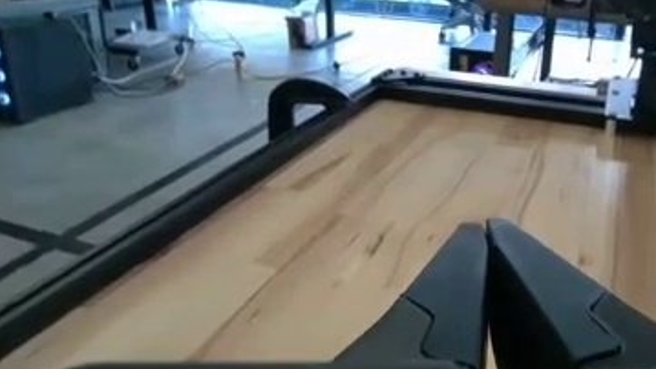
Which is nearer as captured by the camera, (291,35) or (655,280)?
(655,280)

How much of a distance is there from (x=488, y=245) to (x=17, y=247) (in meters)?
2.303

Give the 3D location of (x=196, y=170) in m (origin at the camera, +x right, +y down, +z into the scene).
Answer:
(-0.545, -0.064, 2.656)

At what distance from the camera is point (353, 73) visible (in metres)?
3.797

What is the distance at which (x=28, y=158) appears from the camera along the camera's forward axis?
2.835 meters

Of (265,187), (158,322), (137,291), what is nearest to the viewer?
(158,322)

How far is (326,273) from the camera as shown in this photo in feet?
1.427

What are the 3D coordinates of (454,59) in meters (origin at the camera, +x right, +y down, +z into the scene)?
(0.598, -0.593, 2.725)

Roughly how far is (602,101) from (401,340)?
0.762m

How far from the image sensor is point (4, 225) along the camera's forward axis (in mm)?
2281

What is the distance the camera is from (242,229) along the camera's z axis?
0.499 m

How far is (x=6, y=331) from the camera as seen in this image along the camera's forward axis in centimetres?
38.2

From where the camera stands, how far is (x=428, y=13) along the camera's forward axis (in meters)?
4.517

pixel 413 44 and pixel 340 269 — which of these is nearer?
pixel 340 269

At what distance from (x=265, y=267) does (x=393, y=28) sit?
4648mm

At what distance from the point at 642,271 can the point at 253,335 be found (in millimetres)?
279

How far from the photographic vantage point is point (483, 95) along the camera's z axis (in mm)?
762

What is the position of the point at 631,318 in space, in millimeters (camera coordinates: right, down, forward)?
(35, 16, 64)

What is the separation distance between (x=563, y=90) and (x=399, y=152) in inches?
12.01

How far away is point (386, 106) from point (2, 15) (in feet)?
9.657

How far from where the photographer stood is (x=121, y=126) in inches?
125.33

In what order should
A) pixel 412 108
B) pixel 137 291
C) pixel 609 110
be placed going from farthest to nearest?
1. pixel 412 108
2. pixel 609 110
3. pixel 137 291

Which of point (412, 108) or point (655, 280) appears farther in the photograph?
point (412, 108)
